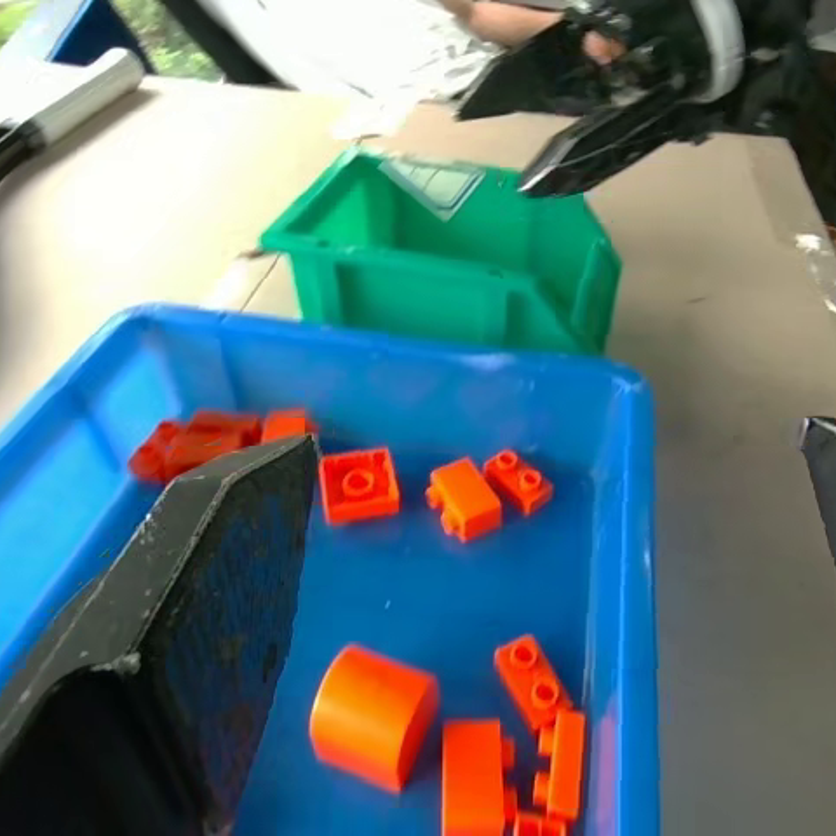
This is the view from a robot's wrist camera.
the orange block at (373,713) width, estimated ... 3.6 centimeters
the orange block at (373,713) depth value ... 20.0 centimeters
